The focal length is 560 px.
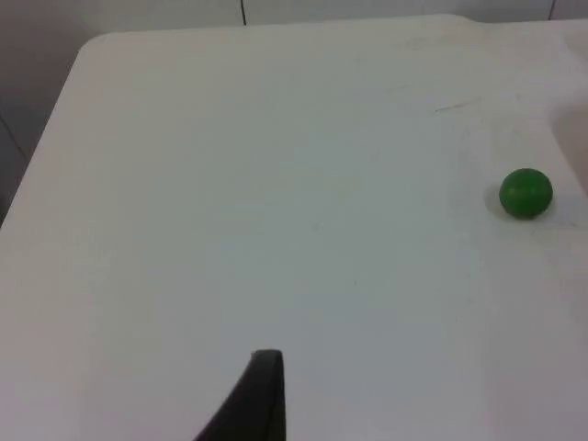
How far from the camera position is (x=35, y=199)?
57.3cm

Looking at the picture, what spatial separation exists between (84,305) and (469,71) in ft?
1.644

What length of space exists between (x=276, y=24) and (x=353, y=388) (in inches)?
21.75

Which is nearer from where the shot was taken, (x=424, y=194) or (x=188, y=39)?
(x=424, y=194)

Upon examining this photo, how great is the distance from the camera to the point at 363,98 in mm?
655

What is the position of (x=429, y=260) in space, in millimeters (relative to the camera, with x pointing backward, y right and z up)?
(-494, 116, -26)

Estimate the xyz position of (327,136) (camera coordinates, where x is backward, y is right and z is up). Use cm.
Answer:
(-61.3, 3.3, 10.3)

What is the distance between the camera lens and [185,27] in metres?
0.806

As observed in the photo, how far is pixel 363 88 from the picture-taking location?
66.9cm

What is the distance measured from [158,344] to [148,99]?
1.120 ft

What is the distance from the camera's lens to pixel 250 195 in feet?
1.837

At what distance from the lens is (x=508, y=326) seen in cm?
44.7

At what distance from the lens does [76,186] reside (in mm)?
583

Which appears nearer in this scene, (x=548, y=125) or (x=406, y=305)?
(x=406, y=305)

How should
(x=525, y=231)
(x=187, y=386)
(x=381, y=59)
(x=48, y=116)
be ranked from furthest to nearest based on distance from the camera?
(x=48, y=116) → (x=381, y=59) → (x=525, y=231) → (x=187, y=386)

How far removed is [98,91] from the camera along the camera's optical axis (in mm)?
695

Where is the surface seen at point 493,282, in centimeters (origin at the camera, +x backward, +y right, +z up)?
(-47.6, 16.5, -4.3)

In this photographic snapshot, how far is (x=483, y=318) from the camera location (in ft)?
1.488

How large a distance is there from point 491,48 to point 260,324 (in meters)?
0.476

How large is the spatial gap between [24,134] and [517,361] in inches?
34.70

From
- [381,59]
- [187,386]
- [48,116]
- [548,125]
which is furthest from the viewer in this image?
[48,116]

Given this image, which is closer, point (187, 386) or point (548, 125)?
point (187, 386)

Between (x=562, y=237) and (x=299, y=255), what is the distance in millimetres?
233
